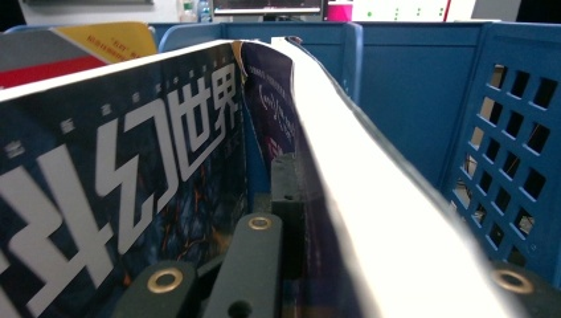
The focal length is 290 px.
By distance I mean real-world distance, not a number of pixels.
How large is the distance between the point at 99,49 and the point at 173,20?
1.28m

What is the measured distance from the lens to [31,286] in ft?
0.20

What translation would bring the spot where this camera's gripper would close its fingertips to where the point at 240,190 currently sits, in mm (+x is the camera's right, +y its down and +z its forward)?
(-38, 17, 101)

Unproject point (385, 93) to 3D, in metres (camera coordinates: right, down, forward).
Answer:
(0.072, -0.044, 0.194)

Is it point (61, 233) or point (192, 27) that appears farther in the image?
point (192, 27)

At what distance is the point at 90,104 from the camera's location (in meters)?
0.07

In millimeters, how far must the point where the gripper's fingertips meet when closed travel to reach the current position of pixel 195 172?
56

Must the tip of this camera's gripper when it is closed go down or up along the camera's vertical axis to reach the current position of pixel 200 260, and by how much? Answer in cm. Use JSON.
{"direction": "down", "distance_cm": 4.6}

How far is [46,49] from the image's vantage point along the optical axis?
144 millimetres

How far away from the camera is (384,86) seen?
0.632ft

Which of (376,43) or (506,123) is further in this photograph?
(376,43)

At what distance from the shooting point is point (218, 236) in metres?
0.18

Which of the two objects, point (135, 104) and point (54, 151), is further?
point (135, 104)

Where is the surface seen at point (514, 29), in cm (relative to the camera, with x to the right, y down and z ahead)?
(12.0, -6.6, 14.6)

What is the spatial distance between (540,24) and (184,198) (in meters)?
0.18

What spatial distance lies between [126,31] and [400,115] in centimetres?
18.1

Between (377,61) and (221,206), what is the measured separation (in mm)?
136

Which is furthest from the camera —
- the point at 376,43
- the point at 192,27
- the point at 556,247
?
the point at 376,43

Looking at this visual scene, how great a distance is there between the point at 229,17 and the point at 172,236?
6.148 feet

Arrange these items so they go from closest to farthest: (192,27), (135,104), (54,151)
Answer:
1. (54,151)
2. (135,104)
3. (192,27)

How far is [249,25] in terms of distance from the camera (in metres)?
0.19

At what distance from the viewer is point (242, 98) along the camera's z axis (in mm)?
201

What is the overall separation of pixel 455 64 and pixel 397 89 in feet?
0.12

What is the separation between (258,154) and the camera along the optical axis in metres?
0.22

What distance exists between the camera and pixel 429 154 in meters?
0.21

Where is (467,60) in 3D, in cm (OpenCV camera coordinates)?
(11.9, -6.2, 18.0)

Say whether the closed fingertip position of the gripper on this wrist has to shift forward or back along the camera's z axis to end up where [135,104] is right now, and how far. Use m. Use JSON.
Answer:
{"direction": "back", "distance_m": 0.020}
